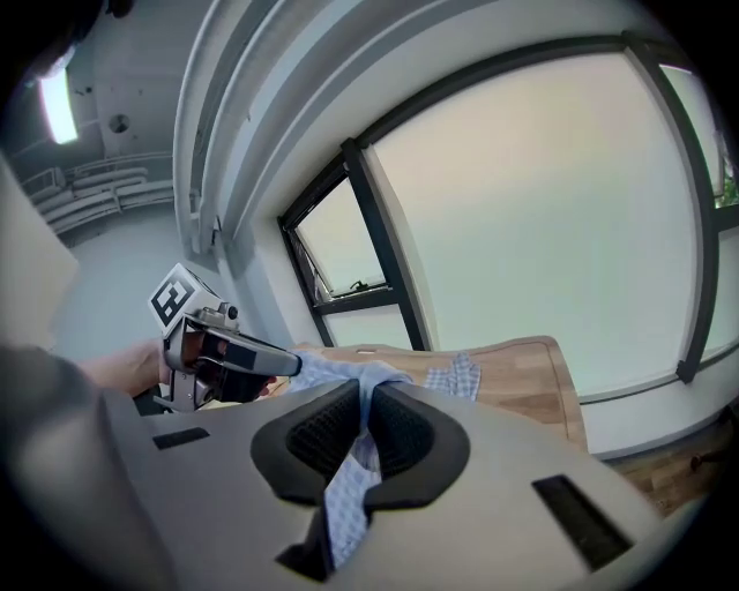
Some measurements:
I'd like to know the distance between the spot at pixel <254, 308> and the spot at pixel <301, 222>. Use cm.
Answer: roughly 109.6 cm
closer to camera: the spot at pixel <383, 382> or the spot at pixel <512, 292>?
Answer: the spot at pixel <383, 382>
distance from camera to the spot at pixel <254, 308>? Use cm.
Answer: roughly 174.8 cm
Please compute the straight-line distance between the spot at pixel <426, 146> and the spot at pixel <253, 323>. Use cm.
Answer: roughly 211.5 cm
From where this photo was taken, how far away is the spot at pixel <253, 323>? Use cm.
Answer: roughly 170.4 cm
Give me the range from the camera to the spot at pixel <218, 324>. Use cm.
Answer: roughly 17.3 cm
